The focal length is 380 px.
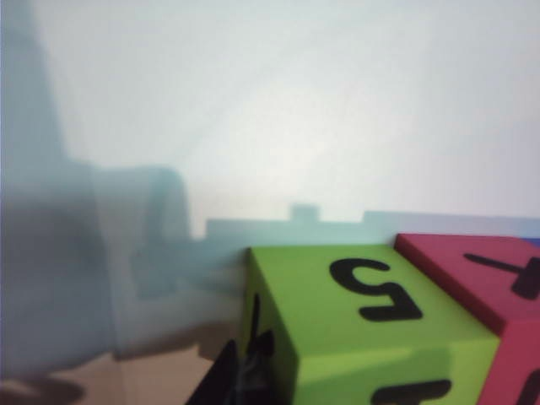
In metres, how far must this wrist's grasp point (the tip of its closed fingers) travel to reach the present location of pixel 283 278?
0.02

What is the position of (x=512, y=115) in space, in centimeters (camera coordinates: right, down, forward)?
(7.8, -2.9, 12.8)

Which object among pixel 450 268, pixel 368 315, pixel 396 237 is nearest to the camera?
pixel 368 315

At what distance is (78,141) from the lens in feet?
0.33

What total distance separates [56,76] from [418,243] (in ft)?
0.38

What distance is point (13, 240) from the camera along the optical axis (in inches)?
4.21

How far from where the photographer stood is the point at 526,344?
0.296ft

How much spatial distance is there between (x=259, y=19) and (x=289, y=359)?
8.4cm

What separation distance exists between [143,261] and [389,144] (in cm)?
8.5

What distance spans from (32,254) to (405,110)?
11.8cm

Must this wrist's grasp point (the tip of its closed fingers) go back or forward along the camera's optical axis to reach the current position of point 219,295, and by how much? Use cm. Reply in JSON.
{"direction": "forward", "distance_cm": 3.3}

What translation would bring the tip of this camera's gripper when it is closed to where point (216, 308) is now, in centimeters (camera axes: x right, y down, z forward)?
(-1.1, -0.3, 3.4)

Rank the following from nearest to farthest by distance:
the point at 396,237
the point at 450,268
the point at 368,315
the point at 368,315
the point at 450,268
the point at 396,237

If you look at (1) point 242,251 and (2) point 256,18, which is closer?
(2) point 256,18

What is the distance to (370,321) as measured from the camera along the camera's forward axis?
0.09m

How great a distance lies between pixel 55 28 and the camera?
92 mm

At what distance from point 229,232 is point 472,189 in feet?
0.28

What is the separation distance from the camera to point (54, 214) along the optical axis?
0.11 meters

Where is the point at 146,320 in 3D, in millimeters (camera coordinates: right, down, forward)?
(-42, 38, 125)

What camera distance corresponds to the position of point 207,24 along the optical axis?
9.9 cm

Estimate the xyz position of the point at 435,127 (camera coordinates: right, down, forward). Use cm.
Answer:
(5.1, -2.4, 12.4)

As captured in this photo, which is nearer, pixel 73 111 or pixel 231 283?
pixel 73 111

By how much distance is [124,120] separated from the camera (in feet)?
0.34

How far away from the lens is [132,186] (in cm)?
10.9

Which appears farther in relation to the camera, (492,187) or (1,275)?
(492,187)

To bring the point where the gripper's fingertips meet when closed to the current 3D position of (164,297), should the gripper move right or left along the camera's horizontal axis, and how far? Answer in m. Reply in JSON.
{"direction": "left", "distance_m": 0.027}

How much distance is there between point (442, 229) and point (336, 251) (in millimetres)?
43
